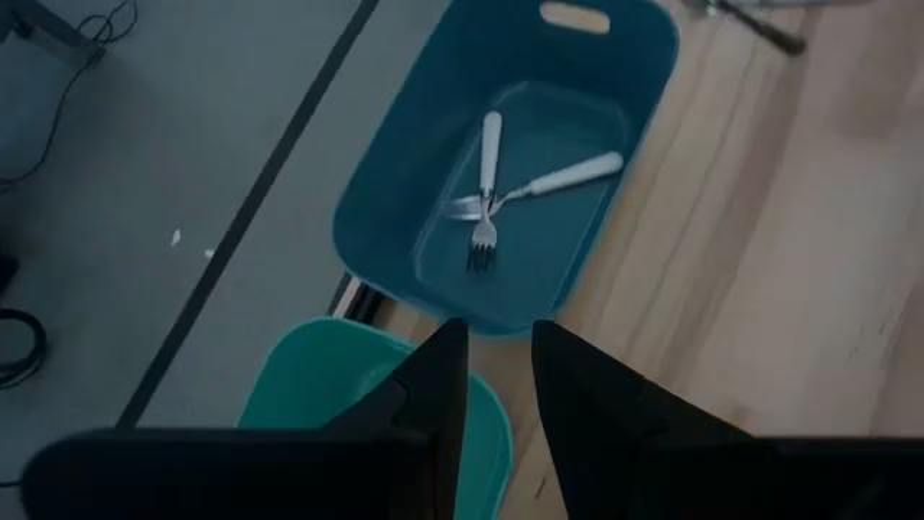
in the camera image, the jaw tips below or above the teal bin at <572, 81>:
below
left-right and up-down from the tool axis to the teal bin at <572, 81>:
right: 9.0 cm, then up: 6.8 cm
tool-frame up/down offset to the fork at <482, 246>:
down: 7.6 cm
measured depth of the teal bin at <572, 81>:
44.3 cm
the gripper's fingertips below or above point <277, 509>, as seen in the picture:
above
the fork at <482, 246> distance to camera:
43.3 cm
